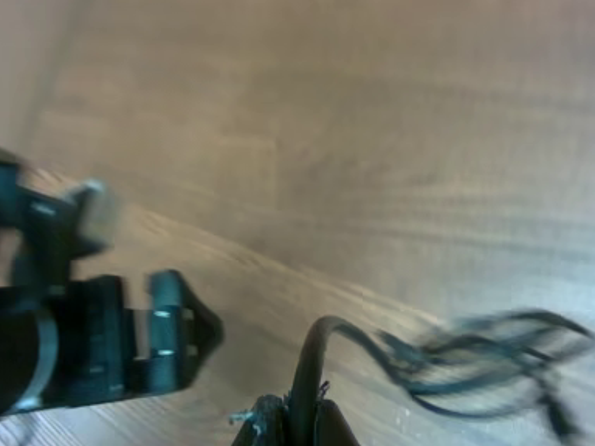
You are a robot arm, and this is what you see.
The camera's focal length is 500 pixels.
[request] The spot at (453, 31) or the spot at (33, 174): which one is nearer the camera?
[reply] spot at (453, 31)
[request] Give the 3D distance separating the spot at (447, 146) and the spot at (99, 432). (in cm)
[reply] 49.4
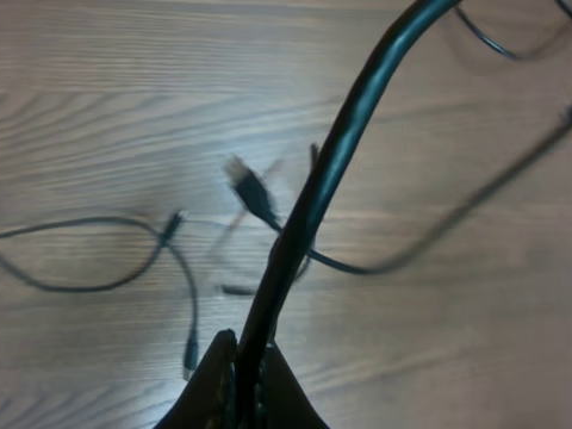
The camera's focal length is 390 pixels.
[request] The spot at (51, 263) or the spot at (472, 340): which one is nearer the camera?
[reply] spot at (51, 263)
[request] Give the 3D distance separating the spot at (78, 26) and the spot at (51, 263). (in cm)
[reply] 22.6
